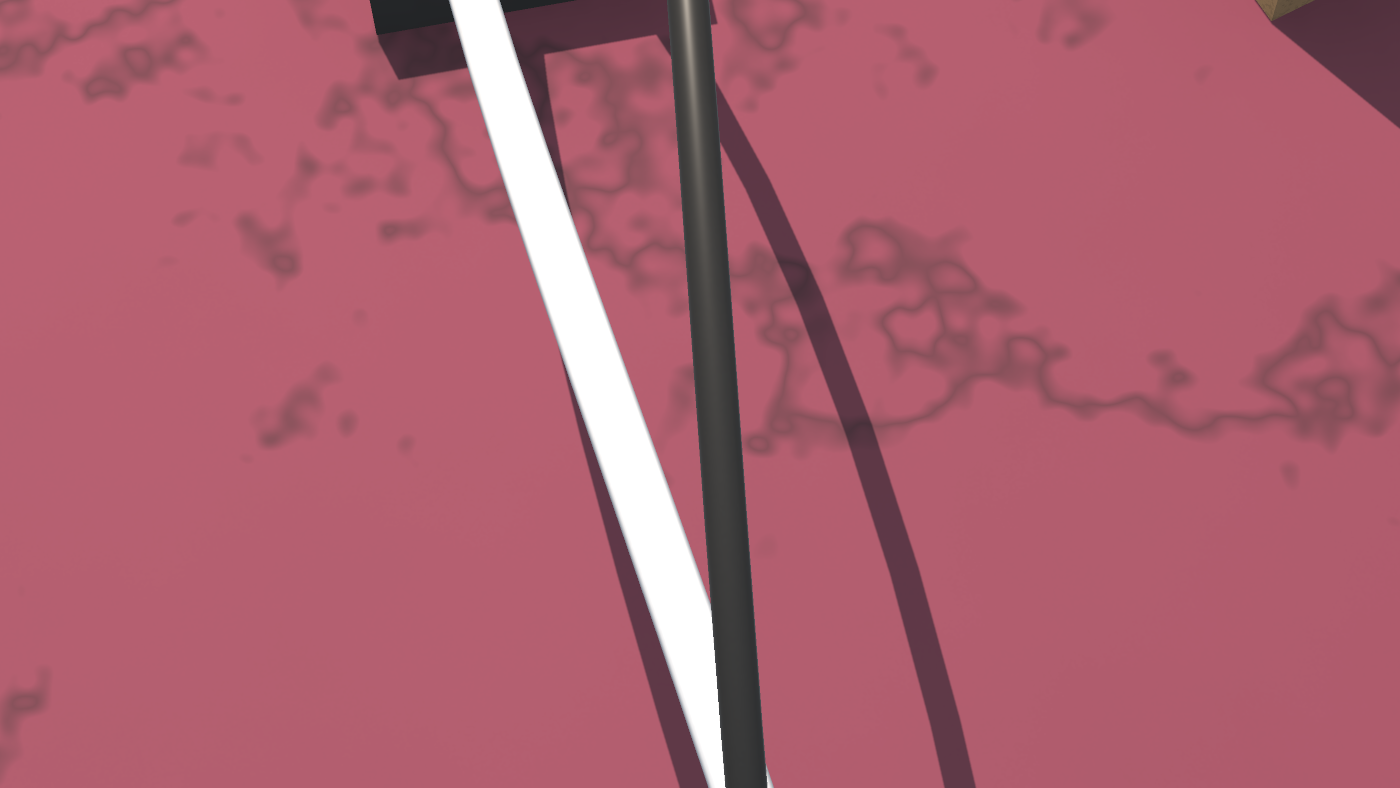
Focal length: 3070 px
(1) depth from camera for the point at 705,103
Give it in inches.
Solution: 13.9 inches.
(2) depth from camera for the point at 831,178
Give it in inches.
Solution: 25.3 inches.
(3) depth from camera for the point at 375,15
Give it in inches.
Solution: 25.6 inches.
(4) depth from camera for the point at 185,593
Give it in inches.
Solution: 23.8 inches.
(5) depth from camera for the point at 614,547
Give it in inches.
Solution: 24.0 inches.
